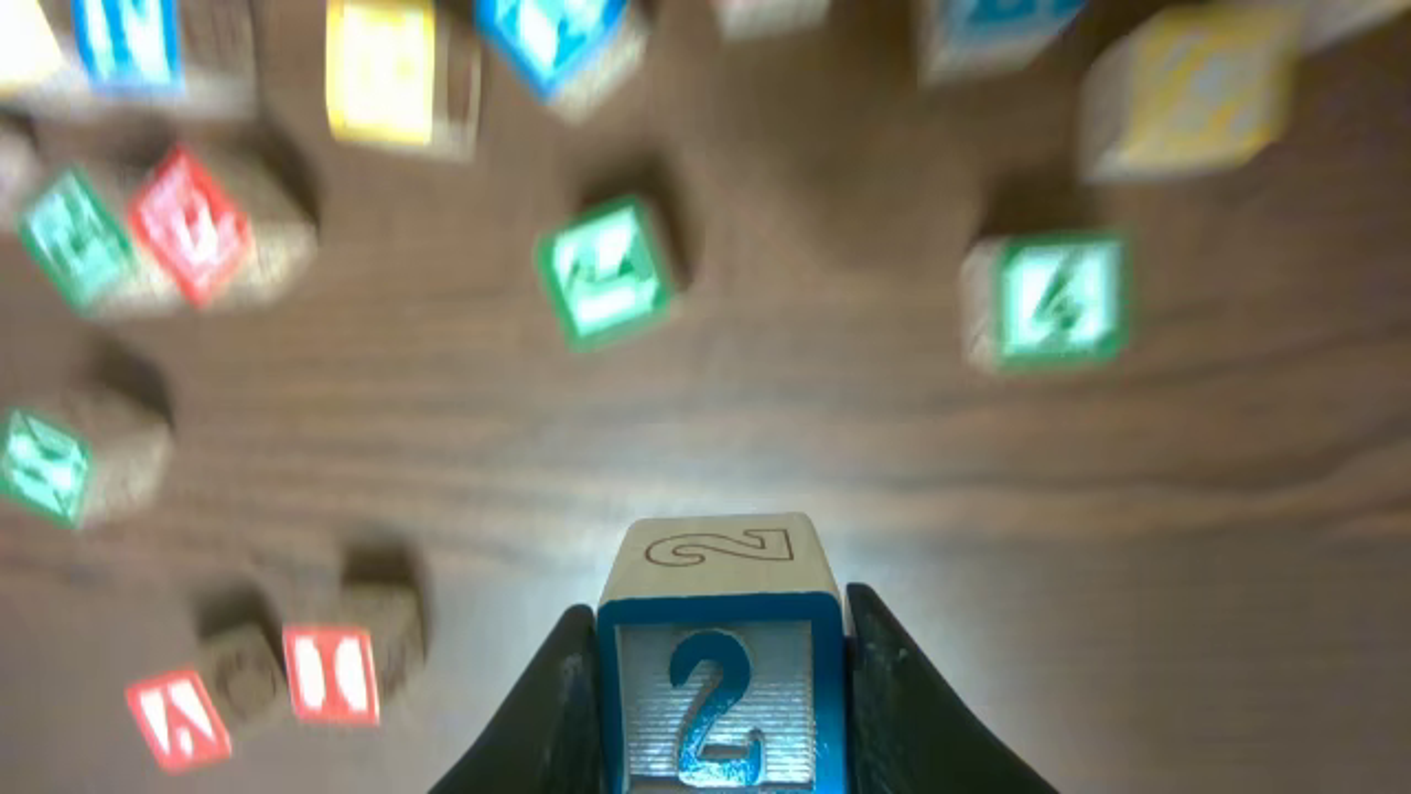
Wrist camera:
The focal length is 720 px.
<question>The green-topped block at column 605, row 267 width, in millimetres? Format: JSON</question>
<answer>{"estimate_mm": 33}</answer>
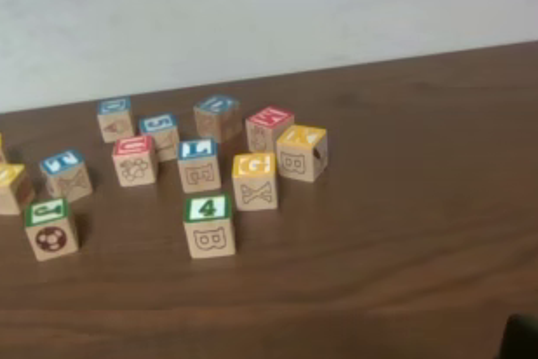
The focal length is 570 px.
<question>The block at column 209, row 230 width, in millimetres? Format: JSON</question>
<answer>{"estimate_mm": 30}</answer>
